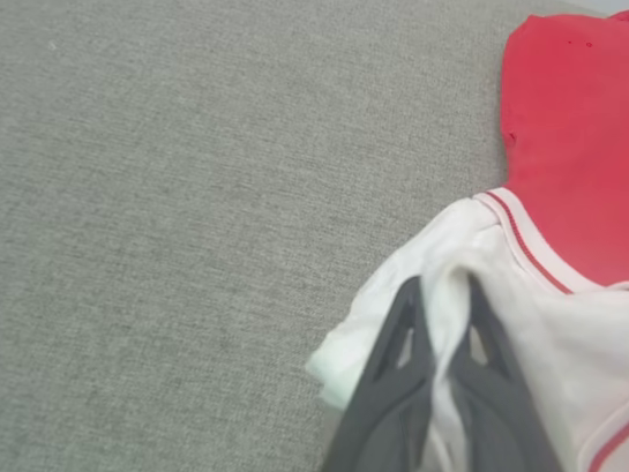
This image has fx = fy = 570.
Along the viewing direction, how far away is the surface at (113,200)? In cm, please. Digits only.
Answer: 23.9
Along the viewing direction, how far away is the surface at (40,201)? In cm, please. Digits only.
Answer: 23.8
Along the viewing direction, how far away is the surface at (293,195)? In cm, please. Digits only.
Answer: 24.3
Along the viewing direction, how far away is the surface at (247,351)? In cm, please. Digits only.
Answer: 20.2
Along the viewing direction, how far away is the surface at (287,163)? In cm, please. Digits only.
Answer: 25.5
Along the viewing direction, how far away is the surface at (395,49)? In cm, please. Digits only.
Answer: 32.5
